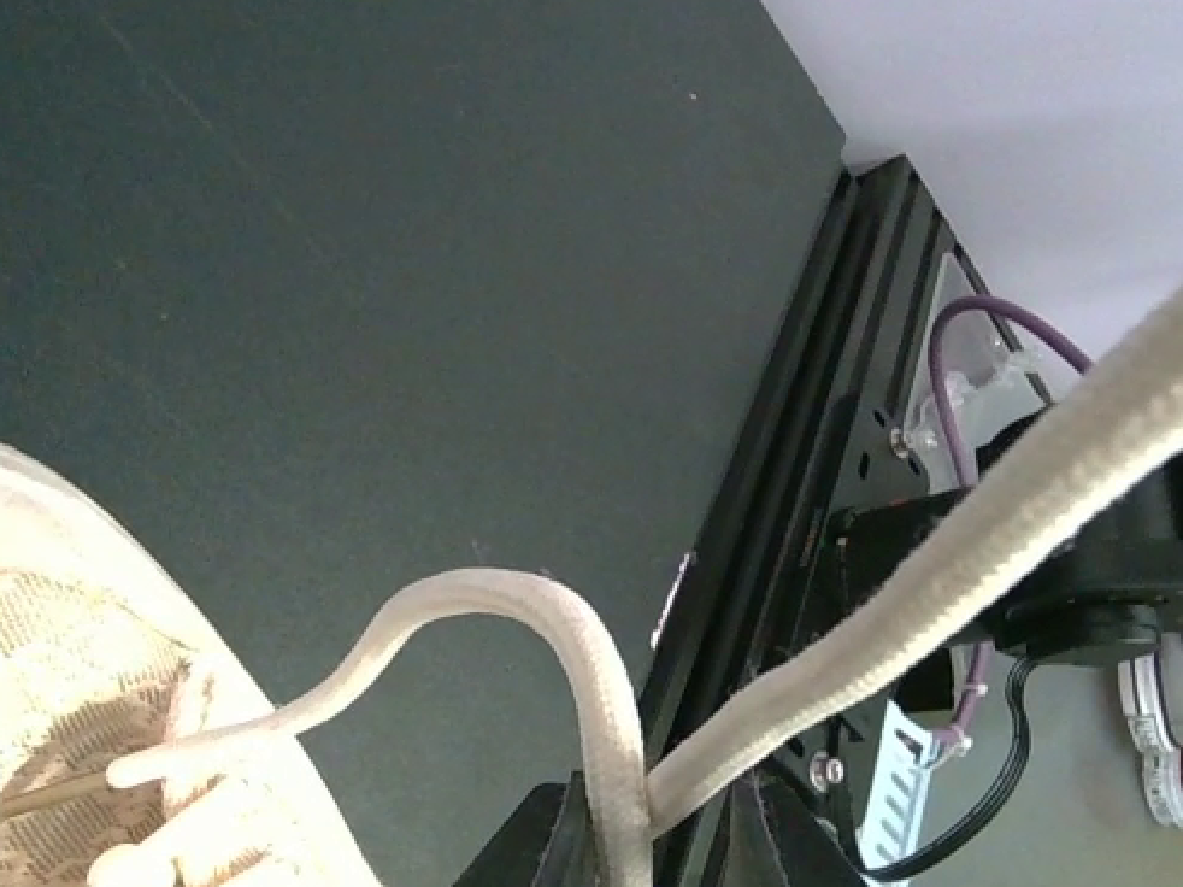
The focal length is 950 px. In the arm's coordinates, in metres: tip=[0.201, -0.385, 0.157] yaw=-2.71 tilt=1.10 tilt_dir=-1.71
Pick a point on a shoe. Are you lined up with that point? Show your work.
Shoe: pixel (44, 654)
Where the gripper would land if it went straight down: (655, 833)
Gap right in the picture ≈ -0.035 m
Gap up in the picture ≈ 0.028 m
Picture right, in the arm's axes = (cos(yaw), sin(yaw)) = (cos(-2.71), sin(-2.71)) = (-0.908, -0.418)
Picture up, in the arm's axes = (-sin(yaw), cos(yaw)) = (0.418, -0.908)
Move = gap right · picture right + gap up · picture up = -0.035 · (-0.908, -0.418) + 0.028 · (0.418, -0.908) = (0.043, -0.011) m
Goal = tip + move = (0.201, -0.385) + (0.043, -0.011) = (0.244, -0.396) m
Length of the move = √(0.043² + (-0.011)²) = 0.044 m
Lined up (within 0.02 m)? 0.044 ≥ 0.02, so no
